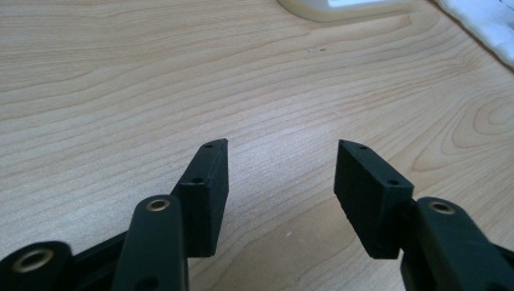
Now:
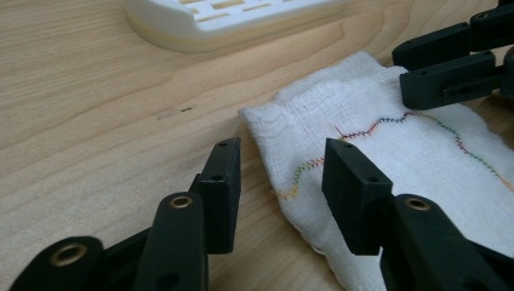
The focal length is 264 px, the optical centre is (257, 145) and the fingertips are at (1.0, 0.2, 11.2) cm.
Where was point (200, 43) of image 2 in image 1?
[325, 15]
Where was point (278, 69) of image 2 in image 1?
[371, 37]
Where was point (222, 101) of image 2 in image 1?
[341, 48]
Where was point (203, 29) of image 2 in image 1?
[330, 4]
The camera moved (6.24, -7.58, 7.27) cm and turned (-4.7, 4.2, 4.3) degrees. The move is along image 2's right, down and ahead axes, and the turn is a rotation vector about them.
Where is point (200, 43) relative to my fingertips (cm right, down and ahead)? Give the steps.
Same point in image 1: (325, 15)
Lens distortion: small
Without the rotation = (325, 15) rotated by (4.7, -4.2, -4.3) degrees = (296, -15)
Disparity in x = 296 - 200 = 96 px
Pixels from centre = 296 - 257 = 39 px
Depth = (focal length * move right - pixels from centre * move ahead) / disparity = (264 * 6.24 - 39 * 7.27) / 96 = (1647.36 - 283.53) / 96 = 1363.83 / 96 = 14.2 cm
Right of the camera = (x - centre x) * depth / focal length = (200 - 257) * 14.2 / 264 = -3.1 cm
Down from the camera = (y - centre y) * depth / focal length = (43 - 145) * 14.2 / 264 = -5.5 cm
Offset = (right, down, depth) - fingertips = (-3.1, -5.5, 14.2) - (1.0, 0.2, 11.2) = (-4.1, -5.7, 3.0) cm
Is that point where the fingertips would close? no
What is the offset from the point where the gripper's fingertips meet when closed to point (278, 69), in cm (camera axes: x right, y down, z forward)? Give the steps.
Same point in image 1: (371, 37)
Lens distortion: small
Without the rotation = (371, 37) rotated by (4.7, -4.2, -4.3) degrees = (343, 6)
Disparity in x = 343 - 278 = 65 px
Pixels from centre = 343 - 257 = 86 px
Depth = (focal length * move right - pixels from centre * move ahead) / disparity = (264 * 6.24 - 86 * 7.27) / 65 = (1647.36 - 625.22) / 65 = 1022.14 / 65 = 15.7 cm
Right of the camera = (x - centre x) * depth / focal length = (278 - 257) * 15.7 / 264 = 1.2 cm
Down from the camera = (y - centre y) * depth / focal length = (69 - 145) * 15.7 / 264 = -4.5 cm
Offset = (right, down, depth) - fingertips = (1.2, -4.5, 15.7) - (1.0, 0.2, 11.2) = (0.2, -4.7, 4.5) cm
Is that point where the fingertips would close? no
